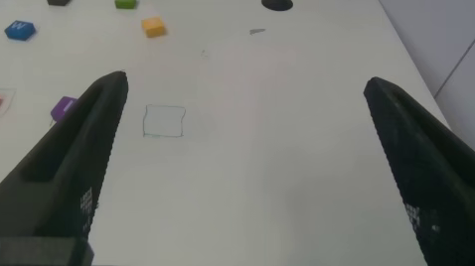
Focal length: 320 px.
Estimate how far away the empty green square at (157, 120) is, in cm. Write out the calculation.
Physical span ≈ 4.8 cm
Endpoints: (143, 120), (182, 121)
Apparent span = √((182 − 143)² + (121 − 120)²) = 39 px
Depth = focal length × physical span / apparent span = 320 × 4.8 / 39 = 39.4 cm
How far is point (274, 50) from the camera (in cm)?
50.4
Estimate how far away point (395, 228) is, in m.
0.31
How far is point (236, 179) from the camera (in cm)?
34.6
